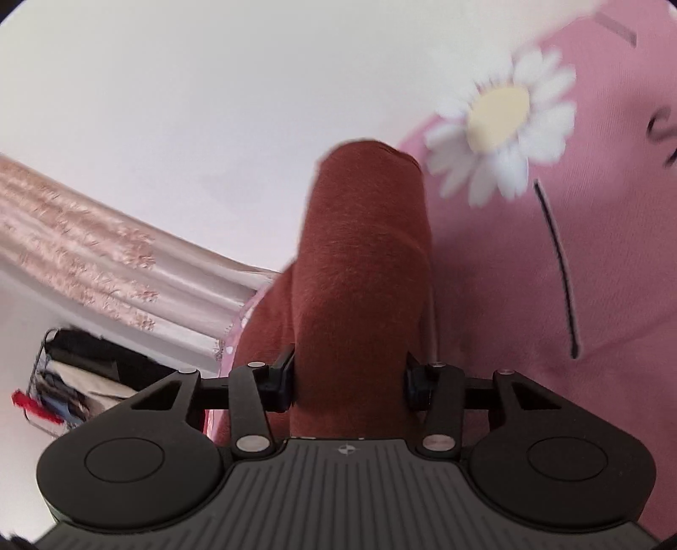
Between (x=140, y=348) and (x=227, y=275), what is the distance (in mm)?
983

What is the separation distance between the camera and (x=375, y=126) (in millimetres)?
316

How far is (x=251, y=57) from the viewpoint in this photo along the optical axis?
0.833 feet

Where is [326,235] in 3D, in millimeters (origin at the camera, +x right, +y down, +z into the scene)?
(-8, -18, 132)

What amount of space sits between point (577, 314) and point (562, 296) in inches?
0.54

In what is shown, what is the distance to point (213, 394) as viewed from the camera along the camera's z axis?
0.088 metres

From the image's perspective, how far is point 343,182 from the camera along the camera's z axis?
0.144 meters

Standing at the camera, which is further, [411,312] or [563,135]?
[563,135]

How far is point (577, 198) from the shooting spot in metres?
0.139

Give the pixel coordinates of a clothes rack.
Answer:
(74, 384)

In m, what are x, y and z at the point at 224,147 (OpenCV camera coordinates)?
(-0.153, -0.164, 0.352)

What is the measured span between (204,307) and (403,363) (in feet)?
2.956

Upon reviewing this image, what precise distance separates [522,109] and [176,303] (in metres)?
0.995

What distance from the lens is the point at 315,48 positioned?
24.5cm

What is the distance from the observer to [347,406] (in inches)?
4.17

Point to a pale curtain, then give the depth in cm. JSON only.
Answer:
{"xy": [85, 246], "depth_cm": 65.8}

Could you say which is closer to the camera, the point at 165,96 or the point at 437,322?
the point at 437,322

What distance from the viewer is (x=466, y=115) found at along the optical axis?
10.26 inches

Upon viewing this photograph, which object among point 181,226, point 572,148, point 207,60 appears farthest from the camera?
point 181,226
